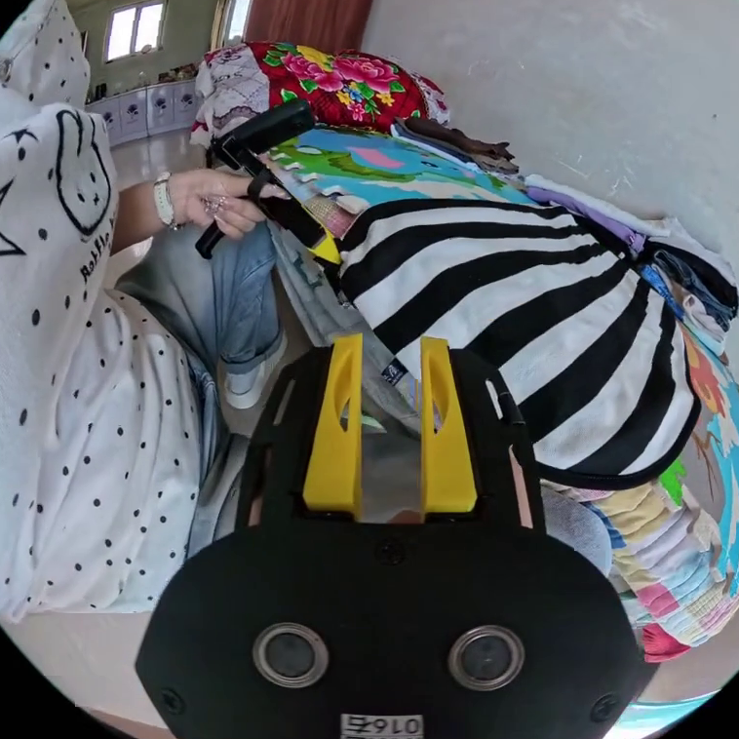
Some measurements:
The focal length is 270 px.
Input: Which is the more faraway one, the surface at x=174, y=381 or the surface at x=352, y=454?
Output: the surface at x=174, y=381
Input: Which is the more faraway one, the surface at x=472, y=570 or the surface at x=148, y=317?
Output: the surface at x=148, y=317
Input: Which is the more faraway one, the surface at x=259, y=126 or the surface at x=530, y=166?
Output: the surface at x=530, y=166
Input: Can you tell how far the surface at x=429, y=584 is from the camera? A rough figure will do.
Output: 4 centimeters
